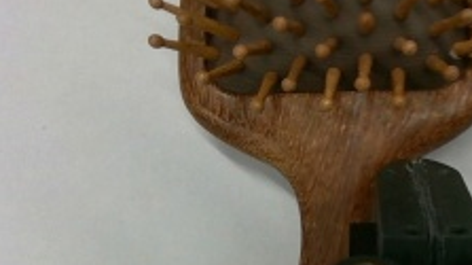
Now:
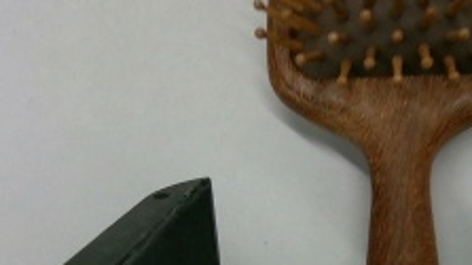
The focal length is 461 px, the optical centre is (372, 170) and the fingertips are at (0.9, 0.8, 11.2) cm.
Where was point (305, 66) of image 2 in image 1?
[221, 80]
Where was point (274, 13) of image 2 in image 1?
[187, 9]
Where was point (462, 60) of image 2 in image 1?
[415, 73]
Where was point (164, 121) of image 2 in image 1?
[66, 137]
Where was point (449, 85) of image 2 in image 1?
[398, 106]
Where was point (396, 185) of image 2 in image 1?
[328, 232]
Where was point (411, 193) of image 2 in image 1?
[347, 243]
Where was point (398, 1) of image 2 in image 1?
[326, 2]
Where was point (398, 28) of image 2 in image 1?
[330, 36]
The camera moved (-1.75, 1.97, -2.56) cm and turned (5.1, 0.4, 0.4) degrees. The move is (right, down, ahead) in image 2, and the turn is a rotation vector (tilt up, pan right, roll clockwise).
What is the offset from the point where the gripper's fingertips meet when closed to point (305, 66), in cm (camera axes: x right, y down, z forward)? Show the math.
Match in image 1: (221, 80)
Lens distortion: small
Without the rotation = (221, 80) rotated by (-5.1, -0.4, -0.4) degrees = (219, 123)
Shift in x = 219 - 305 = -86 px
Pixels from centre = 219 - 372 = -153 px
Depth = (focal length · move right - pixels from centre · move ahead) / shift = (461 · (-1.75) - (-153) · (-2.56)) / (-86) = (-806.75 - 391.68) / (-86) = -1198.43 / (-86) = 13.9 cm
Right of the camera = (x - centre x) · depth / focal length = (305 - 372) · 13.9 / 461 = -2.0 cm
Down from the camera = (y - centre y) · depth / focal length = (66 - 170) · 13.9 / 461 = -3.1 cm
Offset = (right, down, depth) - fingertips = (-2.0, -3.1, 13.9) - (0.9, 0.8, 11.2) = (-2.9, -3.9, 2.7) cm
Would closing now pinch that exact spot? no
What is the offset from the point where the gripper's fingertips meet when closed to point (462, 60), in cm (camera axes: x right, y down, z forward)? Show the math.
Match in image 1: (415, 73)
Lens distortion: small
Without the rotation = (415, 73) rotated by (-5.1, -0.4, -0.4) degrees = (411, 115)
Shift in y = 115 - 60 = 55 px
Pixels from centre = 115 - 170 = -55 px
Depth = (focal length · move down - pixels from centre · move ahead) / shift = (461 · 1.97 - (-55) · (-2.56)) / 55 = (908.17 - 140.8) / 55 = 767.37 / 55 = 14.0 cm
Right of the camera = (x - centre x) · depth / focal length = (462 - 372) · 14.0 / 461 = 2.7 cm
Down from the camera = (y - centre y) · depth / focal length = (60 - 170) · 14.0 / 461 = -3.3 cm
Offset = (right, down, depth) - fingertips = (2.7, -3.3, 14.0) - (0.9, 0.8, 11.2) = (1.8, -4.1, 2.8) cm
Would closing now pinch that exact spot? no
